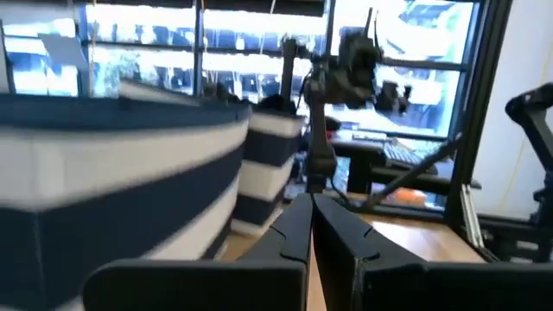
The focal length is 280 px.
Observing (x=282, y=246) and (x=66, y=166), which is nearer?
(x=282, y=246)

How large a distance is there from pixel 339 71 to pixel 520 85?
2671 millimetres

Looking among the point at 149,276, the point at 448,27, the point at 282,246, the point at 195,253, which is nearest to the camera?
the point at 149,276

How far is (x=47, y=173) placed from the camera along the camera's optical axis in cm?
12.4

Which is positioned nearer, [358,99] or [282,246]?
[282,246]

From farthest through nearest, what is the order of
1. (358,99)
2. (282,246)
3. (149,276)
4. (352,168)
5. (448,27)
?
(448,27) → (352,168) → (358,99) → (282,246) → (149,276)

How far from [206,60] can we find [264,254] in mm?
3139

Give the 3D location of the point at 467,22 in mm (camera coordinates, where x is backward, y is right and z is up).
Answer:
(-2755, 1881, 1357)

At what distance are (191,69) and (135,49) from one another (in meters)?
0.639

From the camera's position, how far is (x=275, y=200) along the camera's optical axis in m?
0.611

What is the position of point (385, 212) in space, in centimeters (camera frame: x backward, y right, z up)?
(-79.2, 30.3, -15.3)

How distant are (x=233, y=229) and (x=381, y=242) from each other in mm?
555

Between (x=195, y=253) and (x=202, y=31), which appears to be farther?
(x=202, y=31)

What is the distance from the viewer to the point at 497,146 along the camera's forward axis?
242.6 centimetres

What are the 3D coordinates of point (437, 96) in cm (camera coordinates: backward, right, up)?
(-295.1, 168.5, 65.8)

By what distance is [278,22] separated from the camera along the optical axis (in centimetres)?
272.0

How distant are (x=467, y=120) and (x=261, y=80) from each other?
2.428m

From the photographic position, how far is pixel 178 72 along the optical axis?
9.663 feet

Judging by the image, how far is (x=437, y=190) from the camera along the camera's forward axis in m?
0.955

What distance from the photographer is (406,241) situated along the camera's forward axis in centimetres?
64.5

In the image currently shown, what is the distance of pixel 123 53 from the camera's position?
9.684 ft

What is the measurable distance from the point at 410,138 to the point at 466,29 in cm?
118.9

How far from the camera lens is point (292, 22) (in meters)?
2.700
